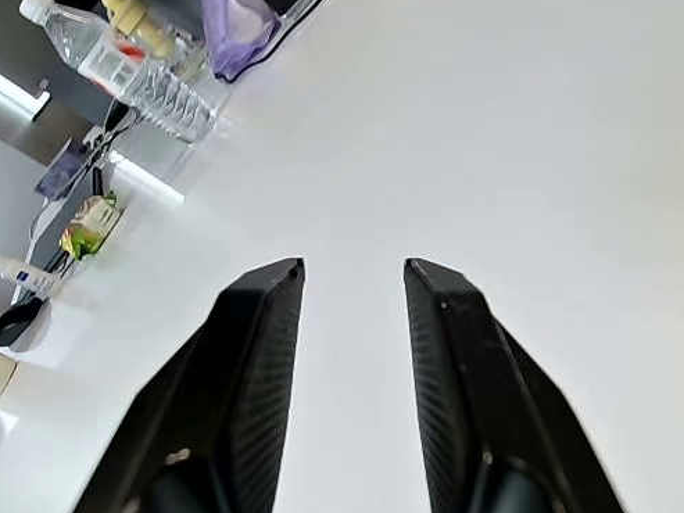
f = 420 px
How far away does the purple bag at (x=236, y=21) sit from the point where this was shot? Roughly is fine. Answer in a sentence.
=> The purple bag at (x=236, y=21) sits 59 cm from the camera.
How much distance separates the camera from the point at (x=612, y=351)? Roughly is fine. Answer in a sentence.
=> The point at (x=612, y=351) has a depth from the camera of 13 cm.
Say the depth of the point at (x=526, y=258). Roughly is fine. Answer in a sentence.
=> The distance between the lens and the point at (x=526, y=258) is 17 cm.
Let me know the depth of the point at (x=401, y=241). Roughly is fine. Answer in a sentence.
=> From the lens, the point at (x=401, y=241) is about 23 cm away.
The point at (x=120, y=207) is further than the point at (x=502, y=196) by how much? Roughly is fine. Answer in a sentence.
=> Taking the point at (x=502, y=196) as the reference, the point at (x=120, y=207) is farther away by 52 cm.
